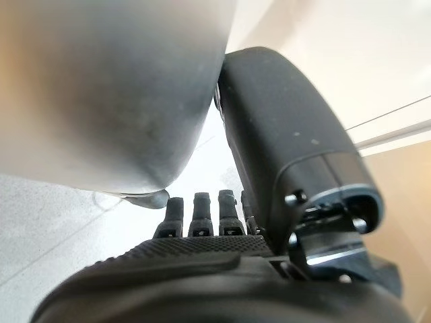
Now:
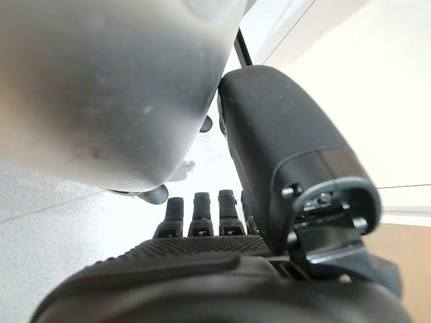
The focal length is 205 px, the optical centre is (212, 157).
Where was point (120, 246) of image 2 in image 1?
hidden
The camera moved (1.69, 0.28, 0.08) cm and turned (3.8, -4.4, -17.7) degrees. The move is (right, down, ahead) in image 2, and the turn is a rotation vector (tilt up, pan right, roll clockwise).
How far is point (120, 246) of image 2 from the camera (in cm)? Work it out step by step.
Match in image 1: hidden, so can't triangulate
Depth by eye ≈ 62.2 cm
